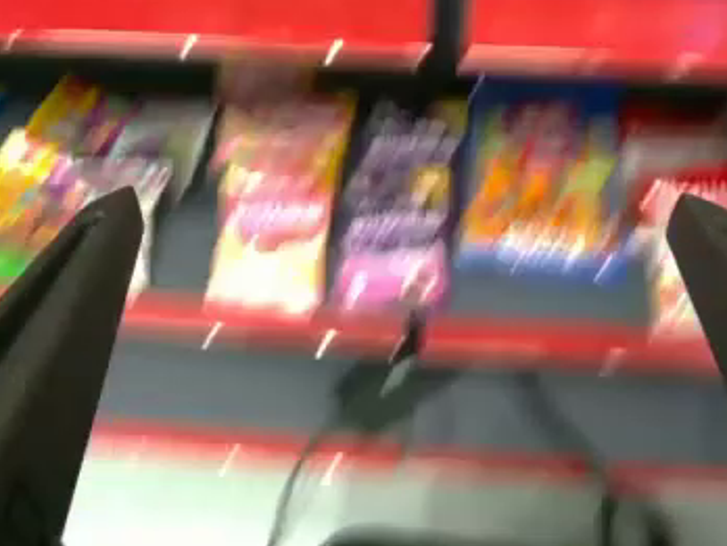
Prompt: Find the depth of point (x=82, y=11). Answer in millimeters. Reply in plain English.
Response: The z-distance from the camera to point (x=82, y=11) is 349 millimeters.

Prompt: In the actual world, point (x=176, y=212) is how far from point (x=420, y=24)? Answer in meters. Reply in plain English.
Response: The 3D distance between point (x=176, y=212) and point (x=420, y=24) comes to 0.496 meters.

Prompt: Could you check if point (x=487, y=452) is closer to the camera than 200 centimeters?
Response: Yes

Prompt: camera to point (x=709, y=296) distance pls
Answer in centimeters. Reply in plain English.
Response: From the viewpoint of this photo, point (x=709, y=296) is 11.2 centimeters away.

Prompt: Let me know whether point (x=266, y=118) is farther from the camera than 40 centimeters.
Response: Yes

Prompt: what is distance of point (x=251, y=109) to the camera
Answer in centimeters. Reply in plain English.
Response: Looking through the camera, point (x=251, y=109) is about 77.6 centimeters away.

